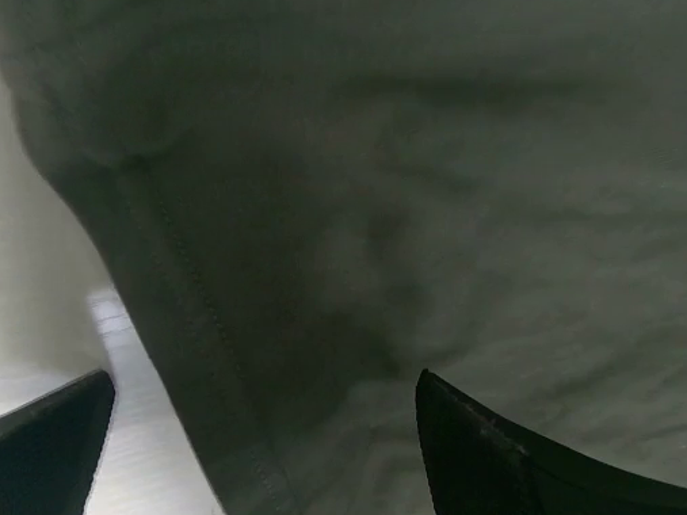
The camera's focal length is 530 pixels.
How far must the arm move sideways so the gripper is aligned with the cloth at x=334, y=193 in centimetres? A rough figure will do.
2 cm right
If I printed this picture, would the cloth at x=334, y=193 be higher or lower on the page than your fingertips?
higher
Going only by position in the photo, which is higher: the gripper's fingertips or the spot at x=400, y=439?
the gripper's fingertips
